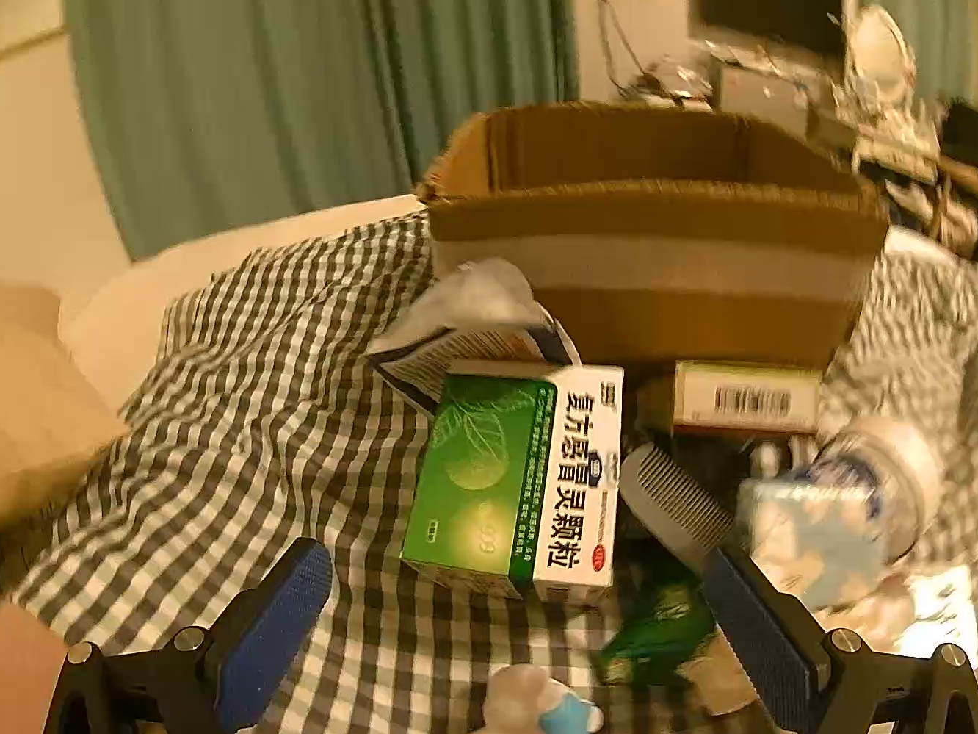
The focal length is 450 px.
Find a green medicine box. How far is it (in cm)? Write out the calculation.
Pixel: (512, 482)
Endpoints: (419, 471), (618, 484)
Size in the image = √((618 - 419)² + (484 - 471)²) = 199 px
Physical size ≈ 7.4 cm
Distance = focal length · physical size / size in the image = 450 · 7.4 / 199 = 16.7 cm
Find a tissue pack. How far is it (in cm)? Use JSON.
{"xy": [811, 535], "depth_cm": 14.5}
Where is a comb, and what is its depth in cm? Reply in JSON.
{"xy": [668, 499], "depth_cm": 17.8}
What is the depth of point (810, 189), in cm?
25.5
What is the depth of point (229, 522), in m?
0.222
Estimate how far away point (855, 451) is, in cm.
17.3
